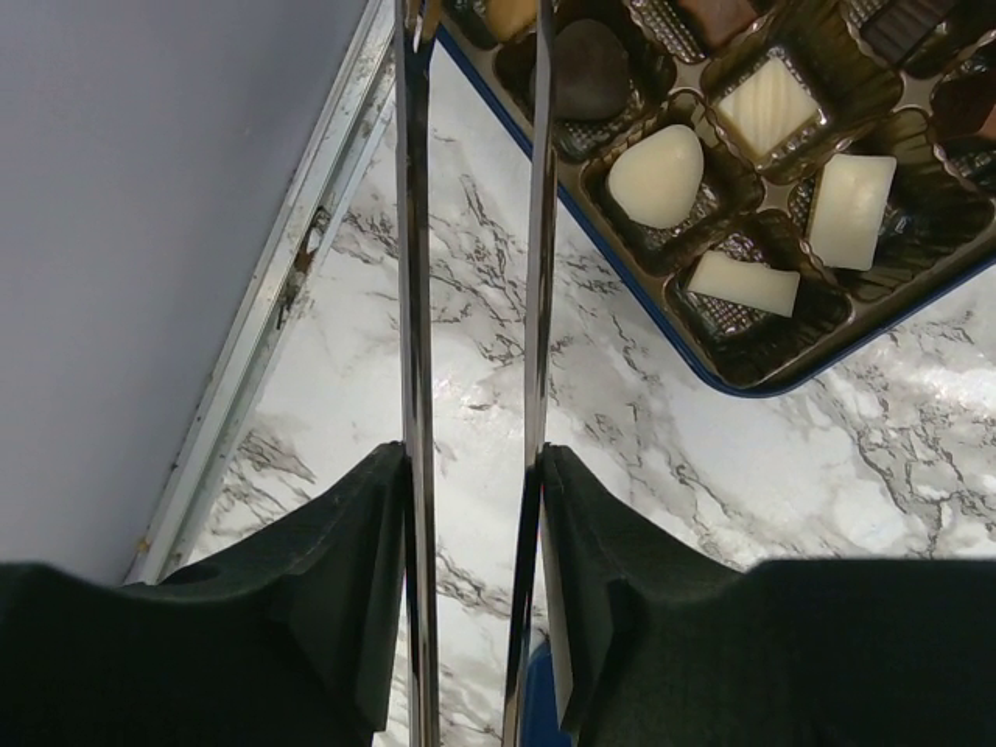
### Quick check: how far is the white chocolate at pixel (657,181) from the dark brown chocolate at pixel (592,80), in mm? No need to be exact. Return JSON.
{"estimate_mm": 39}

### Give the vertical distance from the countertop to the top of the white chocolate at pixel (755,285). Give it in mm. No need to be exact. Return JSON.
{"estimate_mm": 25}

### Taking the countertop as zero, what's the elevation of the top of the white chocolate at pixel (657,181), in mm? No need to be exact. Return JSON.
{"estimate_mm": 28}

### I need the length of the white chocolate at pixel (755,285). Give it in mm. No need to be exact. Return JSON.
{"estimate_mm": 34}

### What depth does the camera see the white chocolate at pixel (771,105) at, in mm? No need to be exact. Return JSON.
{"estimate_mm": 198}

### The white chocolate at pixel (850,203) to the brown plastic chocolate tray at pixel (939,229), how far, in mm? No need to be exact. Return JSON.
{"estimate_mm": 27}

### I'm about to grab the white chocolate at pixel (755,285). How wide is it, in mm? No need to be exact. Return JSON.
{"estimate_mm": 14}

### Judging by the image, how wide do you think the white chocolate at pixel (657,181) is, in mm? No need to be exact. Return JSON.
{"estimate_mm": 32}

